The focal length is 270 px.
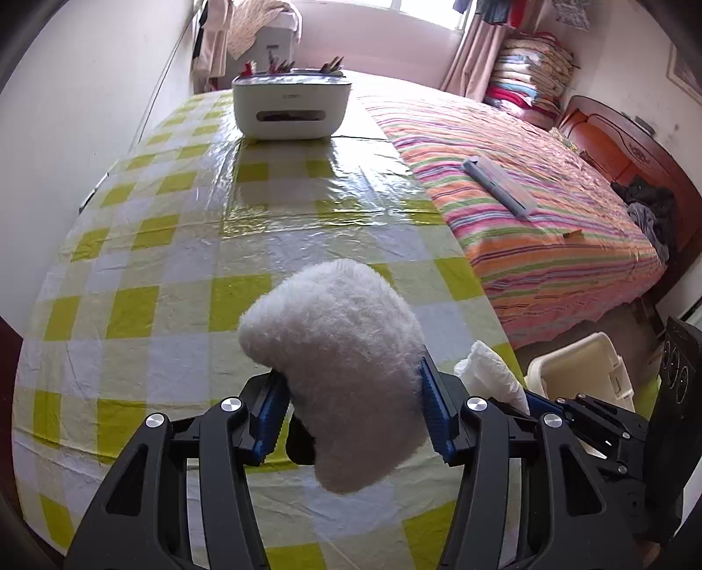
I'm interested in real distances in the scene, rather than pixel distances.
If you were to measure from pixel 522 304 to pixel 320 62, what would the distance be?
2617 millimetres

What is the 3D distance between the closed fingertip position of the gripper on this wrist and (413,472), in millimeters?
107

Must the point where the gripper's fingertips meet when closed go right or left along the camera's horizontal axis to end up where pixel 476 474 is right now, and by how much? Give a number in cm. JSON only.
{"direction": "right", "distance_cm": 2.9}

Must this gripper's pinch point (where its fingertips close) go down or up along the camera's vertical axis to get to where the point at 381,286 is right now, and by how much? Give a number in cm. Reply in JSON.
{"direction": "up", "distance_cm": 3.5}

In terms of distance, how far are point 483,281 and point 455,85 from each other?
111.58 inches

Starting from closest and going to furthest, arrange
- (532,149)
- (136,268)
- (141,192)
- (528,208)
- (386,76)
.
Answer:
(136,268) < (141,192) < (528,208) < (532,149) < (386,76)

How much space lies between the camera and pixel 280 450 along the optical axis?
15.2cm

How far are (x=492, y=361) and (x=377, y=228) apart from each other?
206 millimetres

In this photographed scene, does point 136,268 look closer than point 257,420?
No

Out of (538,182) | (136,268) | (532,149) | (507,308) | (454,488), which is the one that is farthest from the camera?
(532,149)

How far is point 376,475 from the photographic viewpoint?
89mm

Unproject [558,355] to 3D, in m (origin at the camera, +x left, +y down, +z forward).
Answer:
(-0.218, 0.072, 0.220)

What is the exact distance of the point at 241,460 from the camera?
2.37 inches

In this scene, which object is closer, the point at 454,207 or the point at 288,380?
the point at 288,380

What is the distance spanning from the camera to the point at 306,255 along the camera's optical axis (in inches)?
10.30

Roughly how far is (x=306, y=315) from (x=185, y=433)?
0.06 metres

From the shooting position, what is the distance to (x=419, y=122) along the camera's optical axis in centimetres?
61.4

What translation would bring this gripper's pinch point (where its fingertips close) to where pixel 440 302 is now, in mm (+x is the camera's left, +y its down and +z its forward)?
(-84, -20, 122)

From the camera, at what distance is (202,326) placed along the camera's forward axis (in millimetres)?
197

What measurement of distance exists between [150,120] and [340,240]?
106.9cm

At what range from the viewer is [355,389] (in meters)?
0.09

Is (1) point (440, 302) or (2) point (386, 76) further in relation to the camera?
(2) point (386, 76)

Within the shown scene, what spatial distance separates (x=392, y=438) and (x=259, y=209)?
28.3cm

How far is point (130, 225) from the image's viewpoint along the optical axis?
250 millimetres

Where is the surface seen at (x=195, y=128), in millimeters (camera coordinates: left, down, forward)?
(346, -348, 442)

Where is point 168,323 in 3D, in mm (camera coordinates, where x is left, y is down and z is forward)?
(158, 31, 191)

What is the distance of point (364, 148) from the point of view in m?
0.44
